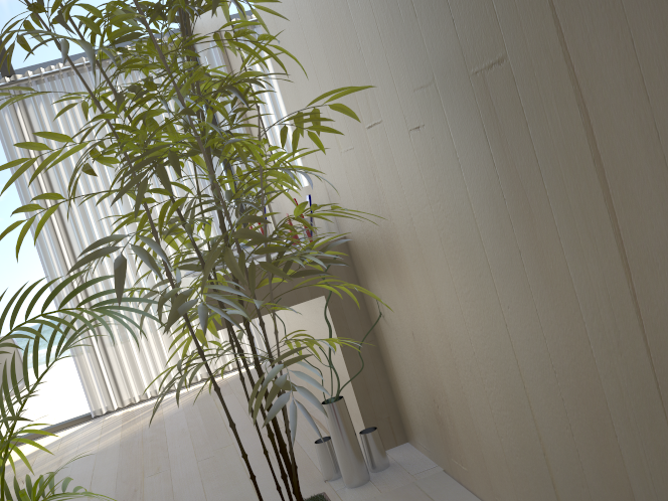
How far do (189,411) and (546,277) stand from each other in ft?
11.6

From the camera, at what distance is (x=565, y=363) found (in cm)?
166

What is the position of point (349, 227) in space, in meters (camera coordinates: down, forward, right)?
(-0.08, 3.03, 0.05)

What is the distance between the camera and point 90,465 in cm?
433

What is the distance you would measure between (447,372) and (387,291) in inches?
17.1

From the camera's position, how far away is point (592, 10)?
1216mm

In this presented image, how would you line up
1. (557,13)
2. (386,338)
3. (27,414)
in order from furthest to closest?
1. (27,414)
2. (386,338)
3. (557,13)

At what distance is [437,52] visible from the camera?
5.90 ft

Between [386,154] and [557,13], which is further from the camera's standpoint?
[386,154]

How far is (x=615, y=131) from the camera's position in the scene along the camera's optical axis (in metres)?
1.25

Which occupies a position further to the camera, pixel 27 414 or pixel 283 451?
pixel 27 414

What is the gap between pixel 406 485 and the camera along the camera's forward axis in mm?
2779

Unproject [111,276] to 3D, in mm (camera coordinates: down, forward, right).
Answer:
(55, 1930, -480)

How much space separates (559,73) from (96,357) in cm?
447

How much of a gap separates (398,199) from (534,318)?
722 mm

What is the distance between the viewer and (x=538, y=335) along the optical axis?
5.73ft

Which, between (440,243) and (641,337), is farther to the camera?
(440,243)

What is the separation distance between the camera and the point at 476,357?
85.0 inches

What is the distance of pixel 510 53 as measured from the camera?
4.89ft

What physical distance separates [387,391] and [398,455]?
226 millimetres

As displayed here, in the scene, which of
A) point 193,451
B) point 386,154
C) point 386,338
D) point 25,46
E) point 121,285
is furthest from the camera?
point 193,451

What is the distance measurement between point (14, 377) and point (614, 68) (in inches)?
53.9

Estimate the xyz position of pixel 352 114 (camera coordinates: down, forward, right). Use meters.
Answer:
(-0.32, 2.06, 0.04)
